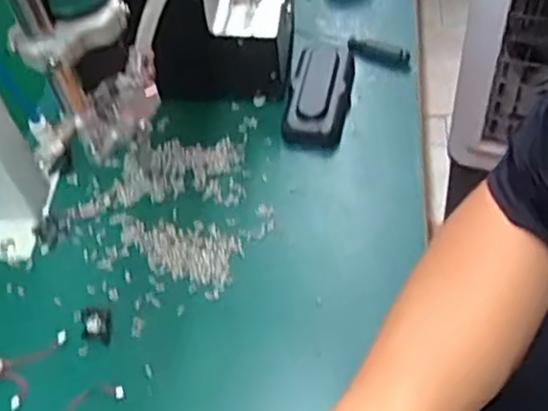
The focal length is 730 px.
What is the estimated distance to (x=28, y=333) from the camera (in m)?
0.53

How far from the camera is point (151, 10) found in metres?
0.39

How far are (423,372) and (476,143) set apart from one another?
0.61 m

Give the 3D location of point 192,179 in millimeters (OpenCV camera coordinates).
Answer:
(-68, -22, 610)

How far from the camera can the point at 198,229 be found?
0.58 meters

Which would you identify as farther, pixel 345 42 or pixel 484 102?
pixel 484 102

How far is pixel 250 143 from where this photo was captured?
62.3 centimetres

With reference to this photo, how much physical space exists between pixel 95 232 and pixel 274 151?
160 millimetres

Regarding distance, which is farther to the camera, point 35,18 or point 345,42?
point 345,42

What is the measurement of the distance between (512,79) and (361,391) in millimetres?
604

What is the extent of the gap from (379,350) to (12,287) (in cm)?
29.0

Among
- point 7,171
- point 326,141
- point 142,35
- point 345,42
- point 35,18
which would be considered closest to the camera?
point 35,18

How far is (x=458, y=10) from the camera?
5.455ft

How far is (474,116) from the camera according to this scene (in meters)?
0.92

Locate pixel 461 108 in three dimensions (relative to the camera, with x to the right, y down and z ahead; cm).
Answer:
(24.2, -12.6, 93.2)

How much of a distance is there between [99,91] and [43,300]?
22.5 centimetres

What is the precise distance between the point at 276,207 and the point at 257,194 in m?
0.02

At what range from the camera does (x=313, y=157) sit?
61.1 centimetres

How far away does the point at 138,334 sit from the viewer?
0.54 m

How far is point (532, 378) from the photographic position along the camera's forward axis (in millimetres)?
398

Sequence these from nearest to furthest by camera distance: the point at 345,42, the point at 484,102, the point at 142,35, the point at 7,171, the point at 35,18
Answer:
the point at 35,18, the point at 142,35, the point at 7,171, the point at 345,42, the point at 484,102

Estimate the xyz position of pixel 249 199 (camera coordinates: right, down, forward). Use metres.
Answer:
(-0.020, -0.005, 0.593)

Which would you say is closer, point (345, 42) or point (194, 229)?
point (194, 229)
